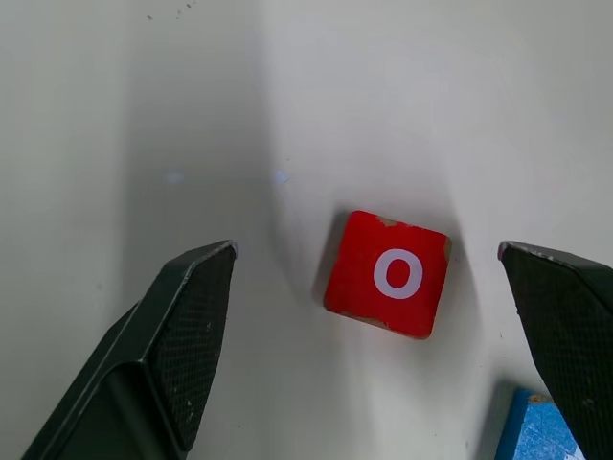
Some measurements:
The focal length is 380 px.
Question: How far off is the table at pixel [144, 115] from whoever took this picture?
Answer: 13.1 centimeters

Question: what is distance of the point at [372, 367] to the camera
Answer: 11.0 centimeters

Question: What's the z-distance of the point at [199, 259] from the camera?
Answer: 8.0 centimeters

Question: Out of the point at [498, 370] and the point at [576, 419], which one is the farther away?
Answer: the point at [498, 370]

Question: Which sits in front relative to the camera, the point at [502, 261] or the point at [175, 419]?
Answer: the point at [175, 419]

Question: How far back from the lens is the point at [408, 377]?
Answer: 10.9 centimeters

